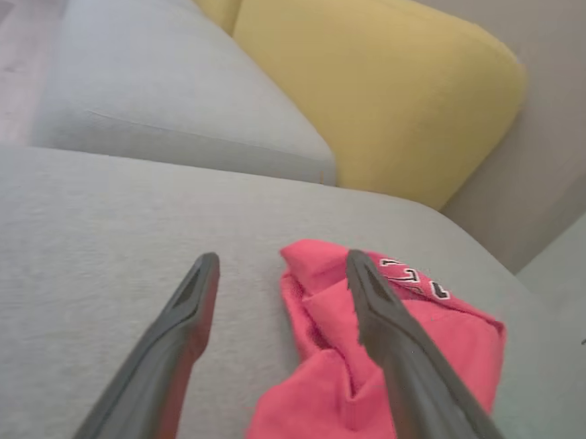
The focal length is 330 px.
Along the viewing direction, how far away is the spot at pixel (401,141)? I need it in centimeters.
70.7 cm
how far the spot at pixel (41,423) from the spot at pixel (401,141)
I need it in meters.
0.714 m
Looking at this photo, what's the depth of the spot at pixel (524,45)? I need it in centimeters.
79.9 cm
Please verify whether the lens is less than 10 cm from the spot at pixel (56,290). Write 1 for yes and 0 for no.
0
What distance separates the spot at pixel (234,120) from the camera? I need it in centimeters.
62.4 cm
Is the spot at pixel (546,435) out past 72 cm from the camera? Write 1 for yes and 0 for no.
0
